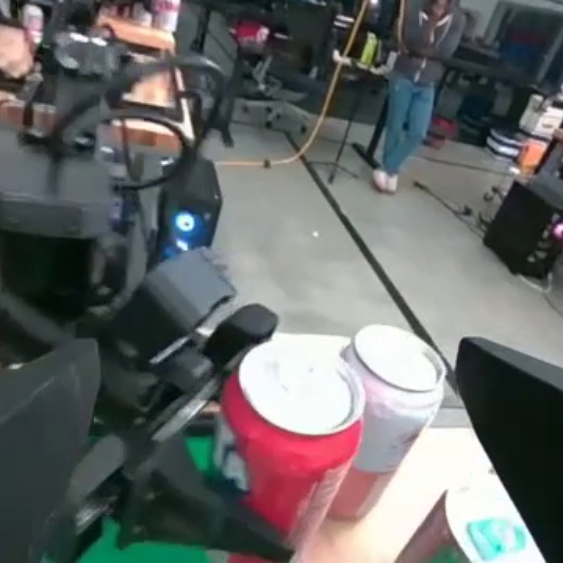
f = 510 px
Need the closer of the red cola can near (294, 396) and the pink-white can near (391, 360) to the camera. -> The red cola can
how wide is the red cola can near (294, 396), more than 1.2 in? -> Yep
